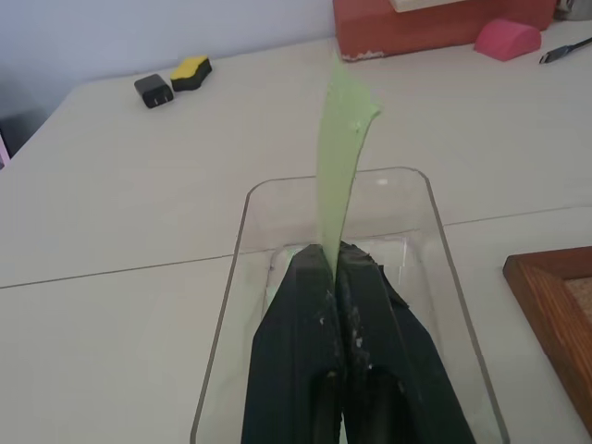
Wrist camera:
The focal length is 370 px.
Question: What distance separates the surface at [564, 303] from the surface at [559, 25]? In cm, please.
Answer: 42.9

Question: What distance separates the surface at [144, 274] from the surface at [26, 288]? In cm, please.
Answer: 9.9

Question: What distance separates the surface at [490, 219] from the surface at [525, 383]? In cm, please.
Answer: 10.5

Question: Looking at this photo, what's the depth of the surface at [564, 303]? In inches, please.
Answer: 6.9

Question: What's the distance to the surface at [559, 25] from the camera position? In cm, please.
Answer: 43.5

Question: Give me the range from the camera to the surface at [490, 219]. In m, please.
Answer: 0.231

